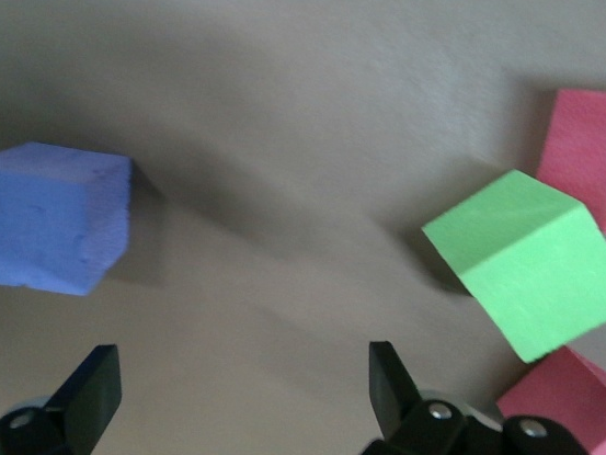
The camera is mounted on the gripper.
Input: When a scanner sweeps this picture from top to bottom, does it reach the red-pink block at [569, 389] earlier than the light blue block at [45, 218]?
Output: no
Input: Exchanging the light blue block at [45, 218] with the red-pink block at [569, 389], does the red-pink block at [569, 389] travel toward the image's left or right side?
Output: left
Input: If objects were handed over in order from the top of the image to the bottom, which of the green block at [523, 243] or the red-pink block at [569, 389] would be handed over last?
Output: the red-pink block
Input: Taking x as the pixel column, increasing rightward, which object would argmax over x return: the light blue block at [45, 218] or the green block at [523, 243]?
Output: the green block
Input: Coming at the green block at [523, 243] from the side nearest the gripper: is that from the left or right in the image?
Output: left
